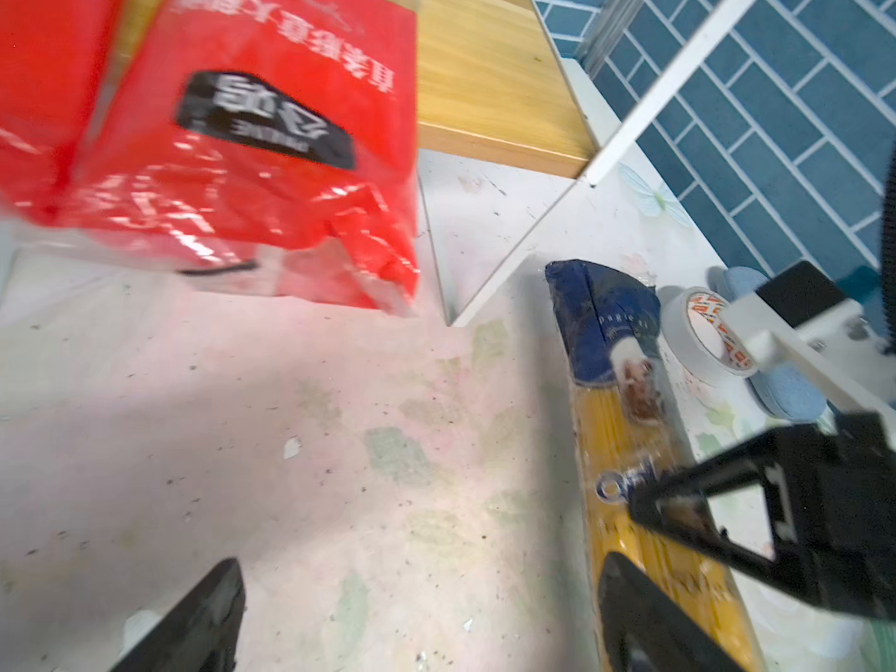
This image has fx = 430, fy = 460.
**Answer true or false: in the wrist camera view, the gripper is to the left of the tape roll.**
true

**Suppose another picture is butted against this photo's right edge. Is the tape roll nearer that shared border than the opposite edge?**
yes

